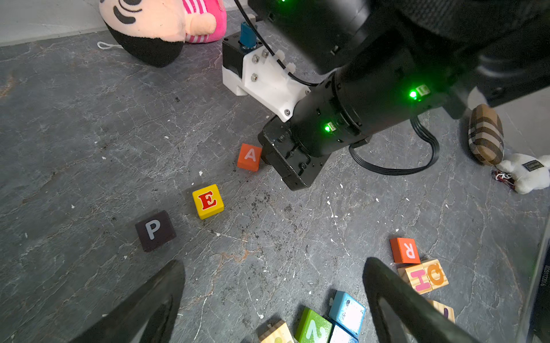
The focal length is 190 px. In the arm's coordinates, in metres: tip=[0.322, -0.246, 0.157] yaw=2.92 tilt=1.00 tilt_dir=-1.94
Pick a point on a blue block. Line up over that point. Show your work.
Blue block: pixel (341, 332)
Spot straight below the gripper: (247, 276)
Gap right in the image ≈ 0.099 m
Gap up in the image ≈ -0.049 m
Image right, in the arm's axes = (cos(yaw), sin(yaw)) = (cos(2.92), sin(2.92)) = (-0.976, 0.220)
Image up, in the arm's axes = (-sin(yaw), cos(yaw)) = (-0.220, -0.976)
Move = gap right * image right + gap up * image up = 0.099 * (-0.976, 0.220) + (-0.049) * (-0.220, -0.976) = (-0.086, 0.070) m
Goal = tip + move = (0.322, -0.246) + (-0.086, 0.070) = (0.236, -0.176) m
Distance to move = sqrt((-0.086)^2 + 0.070^2) = 0.111 m
Lined up to begin with (within 0.02 m)? 0.111 >= 0.02, so no
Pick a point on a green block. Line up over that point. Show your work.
Green block: pixel (314, 327)
Spot straight below the gripper: (247, 276)
Gap right in the image ≈ 0.071 m
Gap up in the image ≈ -0.045 m
Image right, in the arm's axes = (cos(yaw), sin(yaw)) = (cos(2.92), sin(2.92)) = (-0.976, 0.220)
Image up, in the arm's axes = (-sin(yaw), cos(yaw)) = (-0.220, -0.976)
Move = gap right * image right + gap up * image up = 0.071 * (-0.976, 0.220) + (-0.045) * (-0.220, -0.976) = (-0.059, 0.060) m
Goal = tip + move = (0.322, -0.246) + (-0.059, 0.060) = (0.263, -0.186) m
Distance to move = sqrt((-0.059)^2 + 0.060^2) = 0.084 m
Lined up to begin with (within 0.02 m)? 0.084 >= 0.02, so no
